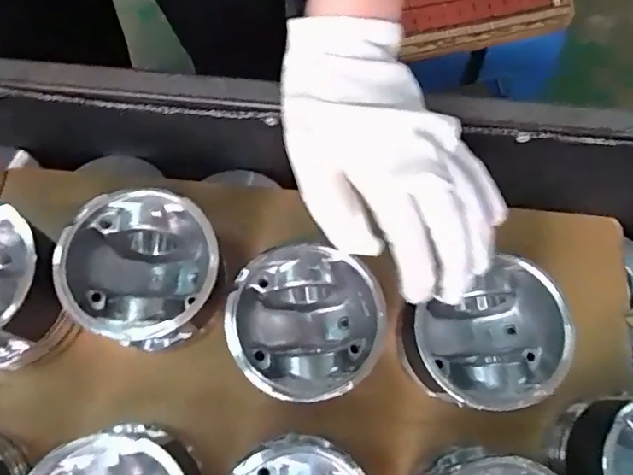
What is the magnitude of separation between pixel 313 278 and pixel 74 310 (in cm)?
16.7

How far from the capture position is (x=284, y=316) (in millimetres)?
445

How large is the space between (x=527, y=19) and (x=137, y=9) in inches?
29.80

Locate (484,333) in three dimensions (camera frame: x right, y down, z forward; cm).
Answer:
(13.8, 7.9, 44.5)

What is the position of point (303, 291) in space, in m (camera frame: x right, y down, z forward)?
(-0.010, 0.042, 0.420)

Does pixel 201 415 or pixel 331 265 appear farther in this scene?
pixel 201 415

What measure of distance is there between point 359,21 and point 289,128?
2.69 inches

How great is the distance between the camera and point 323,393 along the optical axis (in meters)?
0.37

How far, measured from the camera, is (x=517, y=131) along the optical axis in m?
0.36

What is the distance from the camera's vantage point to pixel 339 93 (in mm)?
299

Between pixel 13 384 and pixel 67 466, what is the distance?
13.2 centimetres

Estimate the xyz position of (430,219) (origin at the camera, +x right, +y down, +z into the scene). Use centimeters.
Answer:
(6.3, -1.0, 30.4)

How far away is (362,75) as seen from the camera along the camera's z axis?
29.9 cm

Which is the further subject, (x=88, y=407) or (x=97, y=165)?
(x=97, y=165)

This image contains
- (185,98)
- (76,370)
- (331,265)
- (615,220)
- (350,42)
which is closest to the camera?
(350,42)

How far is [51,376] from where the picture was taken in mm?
445

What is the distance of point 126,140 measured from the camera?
0.52m

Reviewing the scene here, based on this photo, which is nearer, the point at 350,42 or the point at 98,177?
the point at 350,42

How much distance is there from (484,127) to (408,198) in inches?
4.17

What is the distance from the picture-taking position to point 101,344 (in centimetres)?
44.8

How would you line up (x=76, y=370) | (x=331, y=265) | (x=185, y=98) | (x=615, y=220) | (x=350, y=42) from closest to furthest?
(x=350, y=42)
(x=185, y=98)
(x=331, y=265)
(x=76, y=370)
(x=615, y=220)

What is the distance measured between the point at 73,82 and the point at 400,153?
221mm

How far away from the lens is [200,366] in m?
0.46
